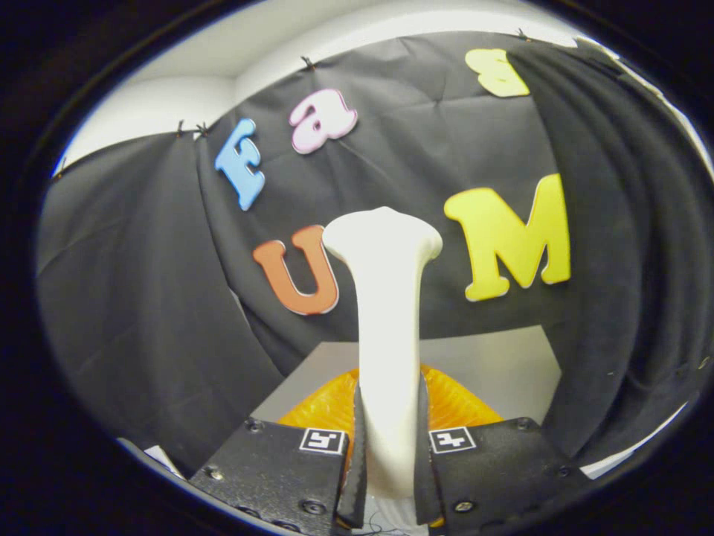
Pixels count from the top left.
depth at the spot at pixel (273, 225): 70.1 centimetres.
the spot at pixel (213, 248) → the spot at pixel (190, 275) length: 15.1 centimetres.
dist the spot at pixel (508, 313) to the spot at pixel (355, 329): 45.6 centimetres.
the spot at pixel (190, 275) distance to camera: 65.3 centimetres.
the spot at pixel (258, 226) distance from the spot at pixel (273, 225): 6.5 centimetres.
